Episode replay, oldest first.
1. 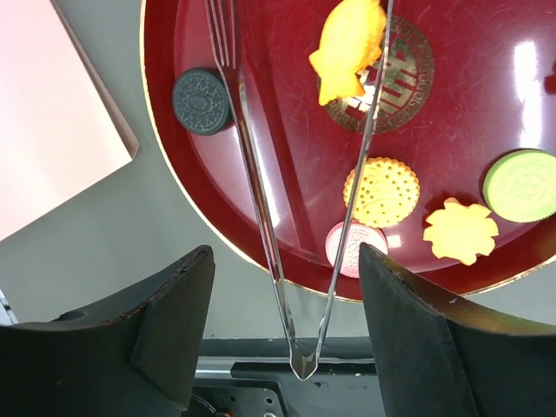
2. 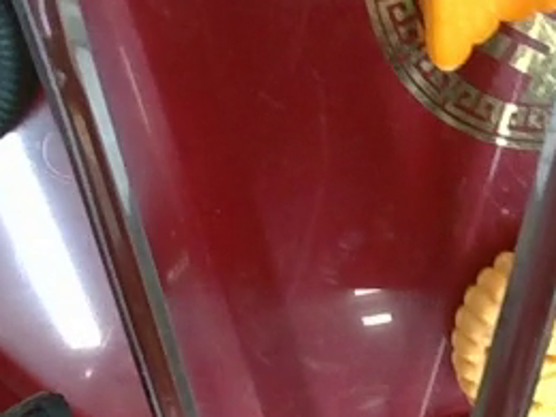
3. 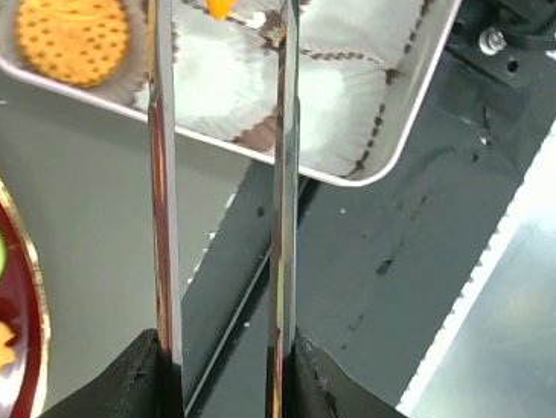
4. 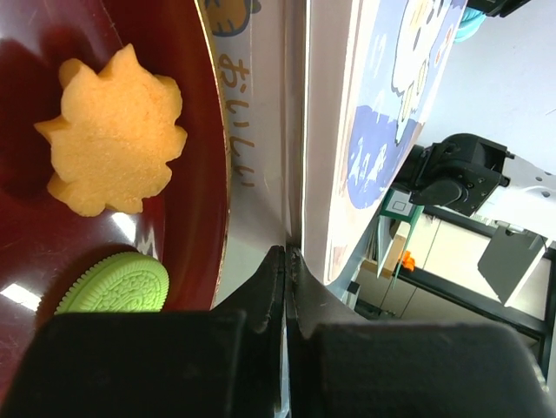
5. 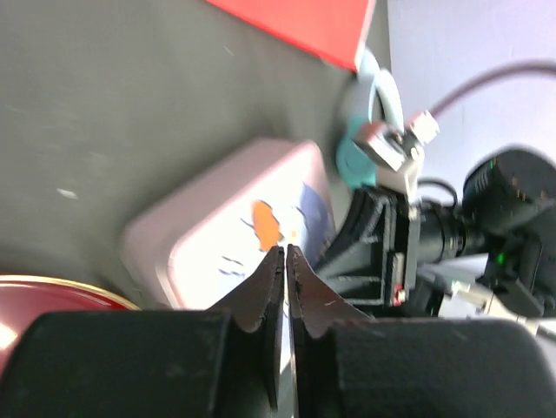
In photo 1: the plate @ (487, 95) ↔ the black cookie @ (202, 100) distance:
7 in
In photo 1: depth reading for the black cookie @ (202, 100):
9 in
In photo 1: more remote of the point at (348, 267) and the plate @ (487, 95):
The point at (348, 267)
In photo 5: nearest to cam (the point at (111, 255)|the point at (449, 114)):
The point at (111, 255)
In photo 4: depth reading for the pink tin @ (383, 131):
6 in
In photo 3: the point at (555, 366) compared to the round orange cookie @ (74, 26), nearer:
The round orange cookie @ (74, 26)
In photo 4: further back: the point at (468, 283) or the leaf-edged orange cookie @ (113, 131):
The point at (468, 283)
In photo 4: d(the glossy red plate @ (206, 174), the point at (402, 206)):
26 in
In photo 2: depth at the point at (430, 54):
6 in
